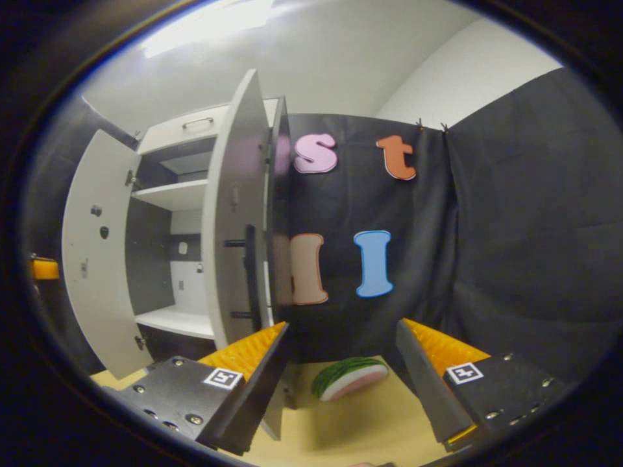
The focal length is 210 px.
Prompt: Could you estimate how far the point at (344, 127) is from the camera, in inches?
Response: around 35.6 in

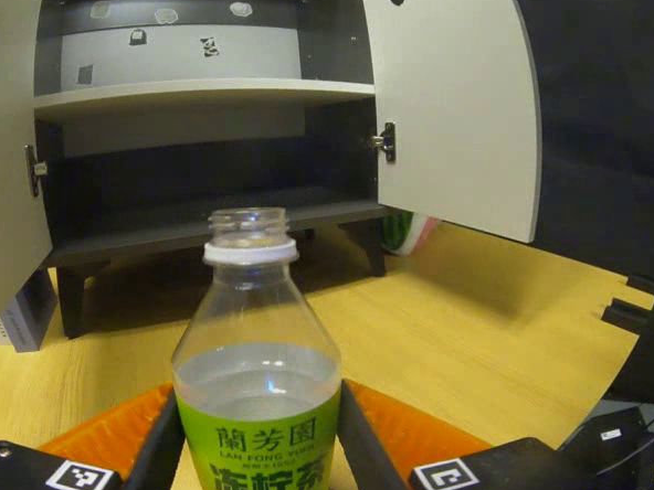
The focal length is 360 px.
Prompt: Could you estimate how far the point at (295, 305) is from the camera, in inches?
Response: around 4.6 in

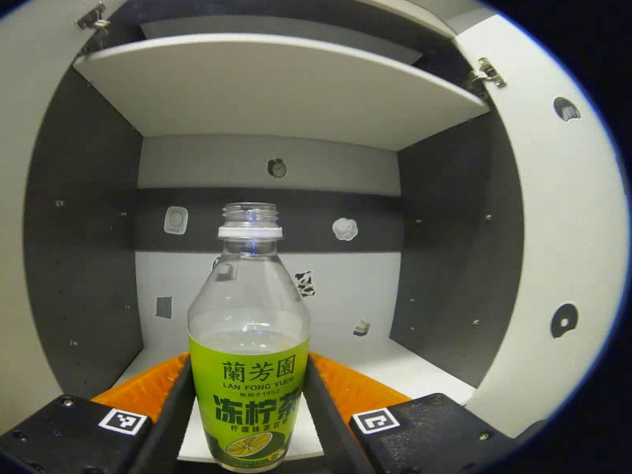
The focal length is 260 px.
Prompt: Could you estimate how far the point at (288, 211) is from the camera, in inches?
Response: around 15.7 in

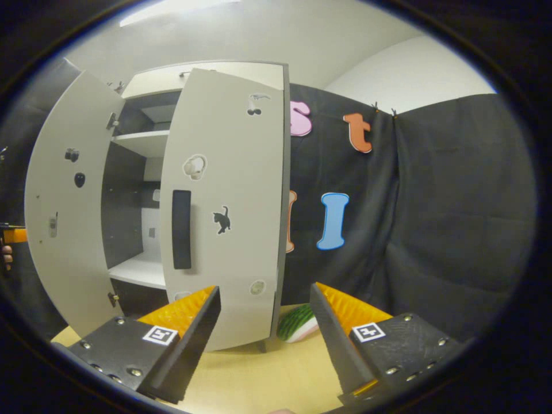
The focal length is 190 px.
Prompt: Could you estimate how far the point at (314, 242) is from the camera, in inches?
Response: around 33.6 in

